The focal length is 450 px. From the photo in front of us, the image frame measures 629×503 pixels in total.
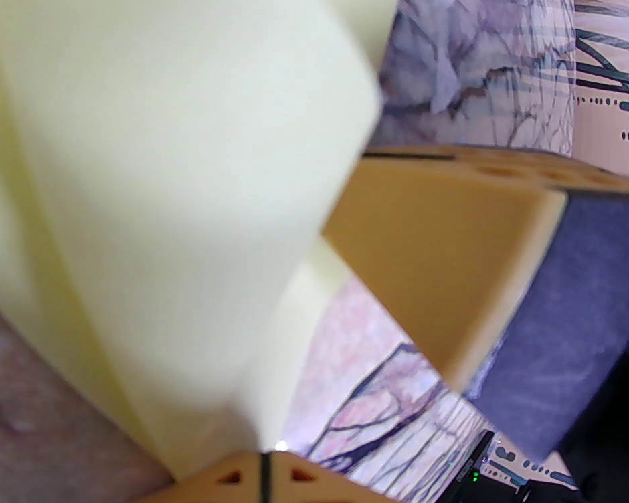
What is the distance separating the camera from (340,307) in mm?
103

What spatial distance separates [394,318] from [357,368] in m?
0.05

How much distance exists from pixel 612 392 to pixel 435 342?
46mm

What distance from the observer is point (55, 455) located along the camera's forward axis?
0.172 feet

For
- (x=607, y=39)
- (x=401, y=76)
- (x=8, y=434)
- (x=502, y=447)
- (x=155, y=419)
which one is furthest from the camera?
(x=502, y=447)

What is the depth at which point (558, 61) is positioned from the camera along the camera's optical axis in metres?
0.33

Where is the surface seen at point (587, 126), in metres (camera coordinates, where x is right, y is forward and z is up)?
(0.417, 0.550, 0.183)

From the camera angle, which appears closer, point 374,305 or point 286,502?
point 286,502

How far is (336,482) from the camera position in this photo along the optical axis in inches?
2.92

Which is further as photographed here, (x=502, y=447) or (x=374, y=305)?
(x=502, y=447)

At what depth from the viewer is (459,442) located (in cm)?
31.0

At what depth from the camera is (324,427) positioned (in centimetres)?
11.4

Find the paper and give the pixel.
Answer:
(158, 152)

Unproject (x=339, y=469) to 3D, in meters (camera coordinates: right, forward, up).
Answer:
(0.010, 0.133, -0.071)

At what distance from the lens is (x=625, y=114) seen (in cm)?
50.7

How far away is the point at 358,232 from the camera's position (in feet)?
0.25

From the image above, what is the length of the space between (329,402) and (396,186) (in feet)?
0.21
